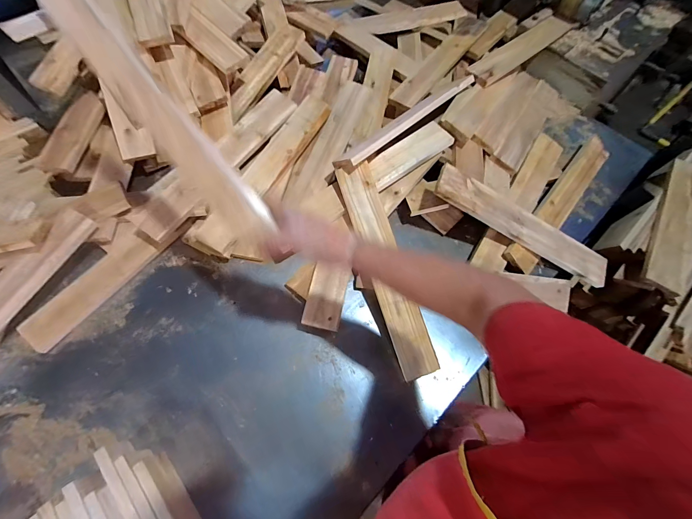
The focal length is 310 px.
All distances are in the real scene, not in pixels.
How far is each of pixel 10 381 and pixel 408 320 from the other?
0.831 metres

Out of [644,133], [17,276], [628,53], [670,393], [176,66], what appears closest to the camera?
[670,393]

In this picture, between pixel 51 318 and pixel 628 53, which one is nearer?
pixel 51 318

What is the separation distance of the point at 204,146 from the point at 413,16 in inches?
45.72

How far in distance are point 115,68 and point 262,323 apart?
517 millimetres

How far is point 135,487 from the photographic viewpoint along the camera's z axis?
0.496 metres

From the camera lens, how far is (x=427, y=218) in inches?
32.81

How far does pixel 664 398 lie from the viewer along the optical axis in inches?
7.99

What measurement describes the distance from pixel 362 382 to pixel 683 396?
1.686 feet

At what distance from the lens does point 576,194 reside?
0.899 m

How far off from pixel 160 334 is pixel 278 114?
0.619 metres

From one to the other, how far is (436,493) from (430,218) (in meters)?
0.663

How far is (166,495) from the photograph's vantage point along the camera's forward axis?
0.506 m

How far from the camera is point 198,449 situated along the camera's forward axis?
1.922ft

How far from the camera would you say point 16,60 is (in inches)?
41.32

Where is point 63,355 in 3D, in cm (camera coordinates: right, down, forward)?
(-59.3, 20.1, 64.3)

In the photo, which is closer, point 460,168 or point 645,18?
point 460,168

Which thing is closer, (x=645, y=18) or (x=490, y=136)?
(x=490, y=136)

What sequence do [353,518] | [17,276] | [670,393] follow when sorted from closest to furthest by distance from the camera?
[670,393]
[353,518]
[17,276]

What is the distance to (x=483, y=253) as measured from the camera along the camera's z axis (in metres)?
0.776

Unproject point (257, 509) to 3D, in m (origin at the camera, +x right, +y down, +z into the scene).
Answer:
(-0.156, 0.442, 0.542)

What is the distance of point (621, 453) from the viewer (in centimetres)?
17.9

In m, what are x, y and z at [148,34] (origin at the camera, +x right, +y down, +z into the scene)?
(-0.453, -0.517, 0.703)
